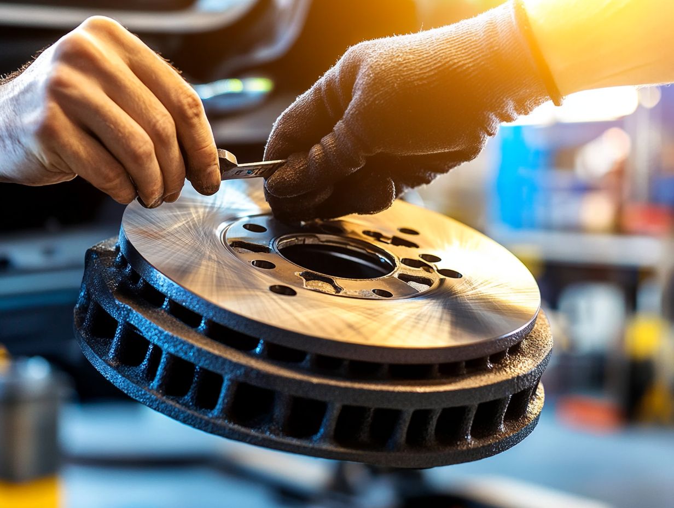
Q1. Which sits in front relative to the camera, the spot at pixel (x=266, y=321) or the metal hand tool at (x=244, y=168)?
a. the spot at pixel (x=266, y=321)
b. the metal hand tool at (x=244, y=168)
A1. a.

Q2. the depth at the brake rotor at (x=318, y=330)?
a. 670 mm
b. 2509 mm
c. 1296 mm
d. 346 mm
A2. a.

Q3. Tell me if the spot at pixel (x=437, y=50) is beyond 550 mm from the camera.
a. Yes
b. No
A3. a.

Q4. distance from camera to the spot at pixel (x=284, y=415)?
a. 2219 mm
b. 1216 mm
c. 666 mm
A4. c.

